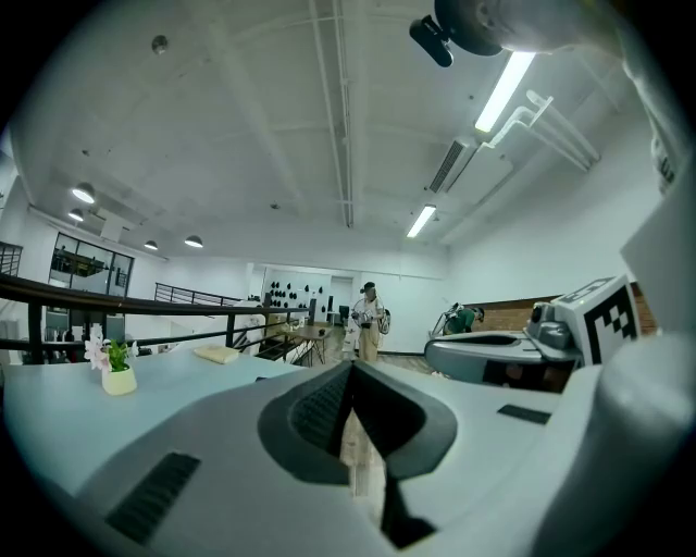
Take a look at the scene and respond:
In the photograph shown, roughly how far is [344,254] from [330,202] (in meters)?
1.35

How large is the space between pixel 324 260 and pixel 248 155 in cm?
293.5

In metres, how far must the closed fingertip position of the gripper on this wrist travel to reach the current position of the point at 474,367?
0.10

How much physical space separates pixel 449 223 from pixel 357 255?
239.8 centimetres

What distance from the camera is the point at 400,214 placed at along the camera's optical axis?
3619 mm

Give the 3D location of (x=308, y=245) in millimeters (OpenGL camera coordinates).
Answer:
(-1033, 928, -4366)

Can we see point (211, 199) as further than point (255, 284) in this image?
No

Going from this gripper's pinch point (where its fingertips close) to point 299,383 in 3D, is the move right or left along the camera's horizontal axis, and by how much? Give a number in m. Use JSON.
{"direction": "left", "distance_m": 0.031}

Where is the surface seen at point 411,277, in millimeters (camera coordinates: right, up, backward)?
(1737, 34, -4182)

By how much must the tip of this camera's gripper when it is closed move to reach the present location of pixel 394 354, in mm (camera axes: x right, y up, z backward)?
(1257, -1923, -3903)

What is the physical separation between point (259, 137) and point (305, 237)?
2696 mm

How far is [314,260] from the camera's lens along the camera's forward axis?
433.2 centimetres

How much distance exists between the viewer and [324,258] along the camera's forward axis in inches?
170.32

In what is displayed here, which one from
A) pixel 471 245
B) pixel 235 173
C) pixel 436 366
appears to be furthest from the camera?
pixel 471 245

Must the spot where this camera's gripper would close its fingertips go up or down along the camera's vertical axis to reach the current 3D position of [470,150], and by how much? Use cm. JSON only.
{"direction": "up", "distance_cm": 147.1}

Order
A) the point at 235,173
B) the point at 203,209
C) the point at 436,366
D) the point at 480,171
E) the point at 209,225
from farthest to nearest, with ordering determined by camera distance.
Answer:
the point at 209,225
the point at 203,209
the point at 235,173
the point at 480,171
the point at 436,366

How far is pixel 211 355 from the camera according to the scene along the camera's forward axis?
673 mm

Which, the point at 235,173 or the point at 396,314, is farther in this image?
the point at 396,314

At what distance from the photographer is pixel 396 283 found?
4199mm

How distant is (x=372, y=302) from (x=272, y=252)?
3.17 meters

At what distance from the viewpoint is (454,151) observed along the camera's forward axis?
136.8 cm

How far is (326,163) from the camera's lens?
2.58m

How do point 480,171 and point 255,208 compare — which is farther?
point 255,208

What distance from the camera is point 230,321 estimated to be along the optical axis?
1255 mm

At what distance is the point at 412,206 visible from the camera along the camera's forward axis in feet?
10.58

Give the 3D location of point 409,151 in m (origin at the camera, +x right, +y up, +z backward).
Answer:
(0.940, 1.897, -1.989)

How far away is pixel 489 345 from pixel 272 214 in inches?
205.21
